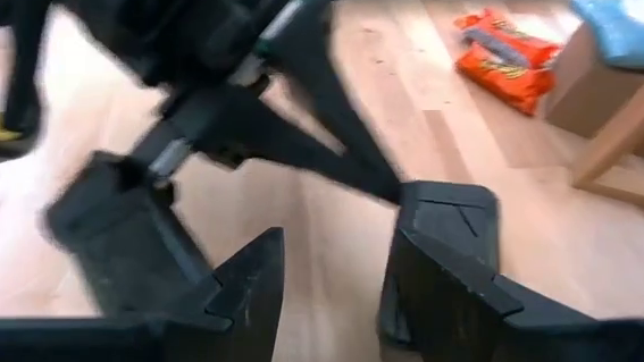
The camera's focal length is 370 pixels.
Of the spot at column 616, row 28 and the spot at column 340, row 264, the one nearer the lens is the spot at column 340, row 264.
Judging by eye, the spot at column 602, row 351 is 1.6 in from the camera.
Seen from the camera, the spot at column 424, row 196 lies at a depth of 4.9 in.
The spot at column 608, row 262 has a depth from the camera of 8.3 in.
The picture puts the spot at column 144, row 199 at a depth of 4.6 in.
